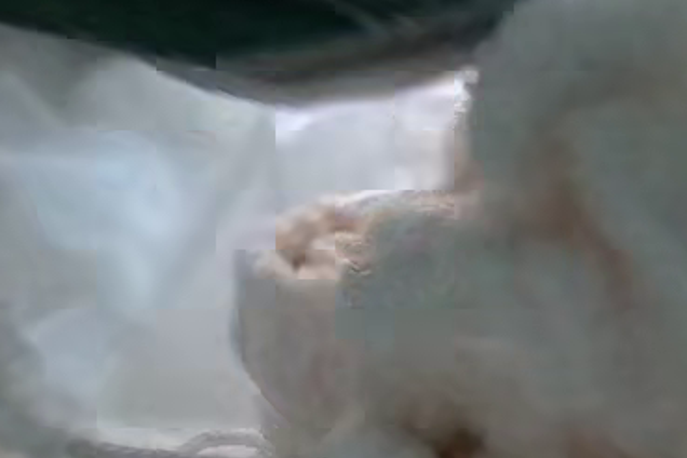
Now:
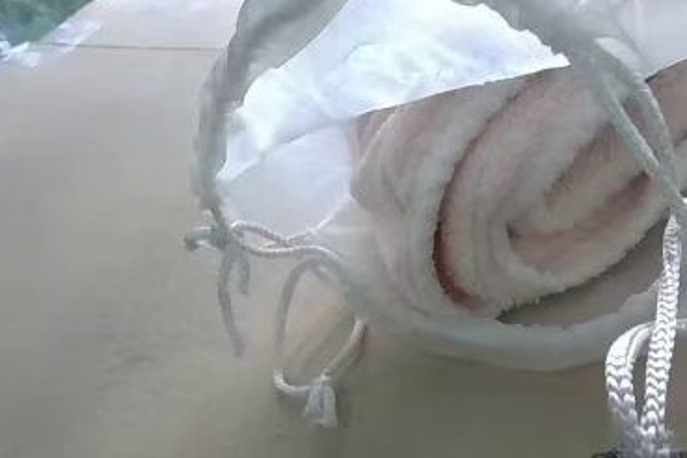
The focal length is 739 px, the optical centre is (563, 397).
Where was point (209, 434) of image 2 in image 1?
out of view
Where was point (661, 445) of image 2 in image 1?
moved
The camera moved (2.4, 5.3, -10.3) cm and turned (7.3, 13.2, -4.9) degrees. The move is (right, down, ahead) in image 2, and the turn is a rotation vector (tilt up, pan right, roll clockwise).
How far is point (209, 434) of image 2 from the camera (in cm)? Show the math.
Same point in image 1: out of view, so can't triangulate
Depth by eye ≈ 22.4 cm
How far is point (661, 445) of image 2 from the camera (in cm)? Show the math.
Same point in image 1: it moved, so can't triangulate
Depth by eye ≈ 8.7 cm
